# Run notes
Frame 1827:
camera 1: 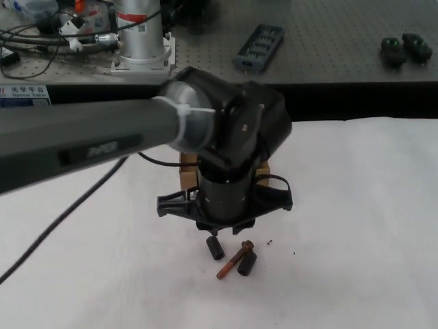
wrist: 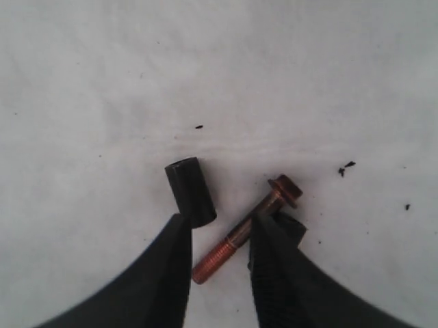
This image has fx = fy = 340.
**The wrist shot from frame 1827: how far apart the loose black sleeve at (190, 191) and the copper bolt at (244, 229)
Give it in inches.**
About 1.4 inches.

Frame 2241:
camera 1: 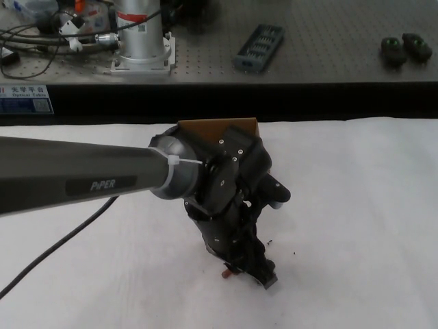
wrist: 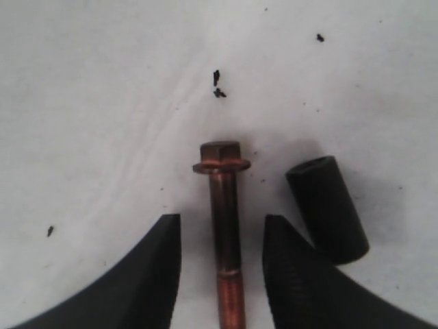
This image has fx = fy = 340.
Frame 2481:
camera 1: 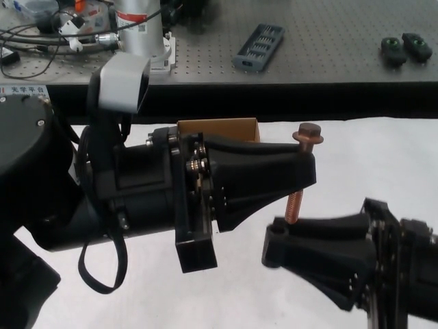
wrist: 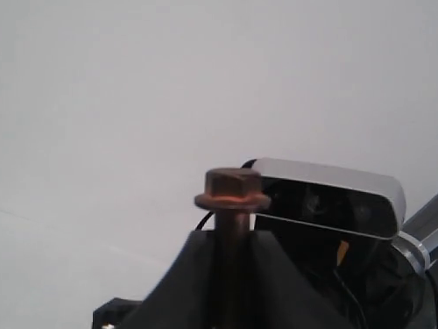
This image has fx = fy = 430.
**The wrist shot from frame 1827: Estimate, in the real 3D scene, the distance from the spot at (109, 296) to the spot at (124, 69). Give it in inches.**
About 5.1 inches.

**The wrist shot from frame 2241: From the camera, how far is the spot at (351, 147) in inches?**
About 5.0 inches.

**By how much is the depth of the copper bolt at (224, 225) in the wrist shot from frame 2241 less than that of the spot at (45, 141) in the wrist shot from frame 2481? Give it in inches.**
21.6 inches.

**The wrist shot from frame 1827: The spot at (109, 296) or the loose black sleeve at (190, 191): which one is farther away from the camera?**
The loose black sleeve at (190, 191).

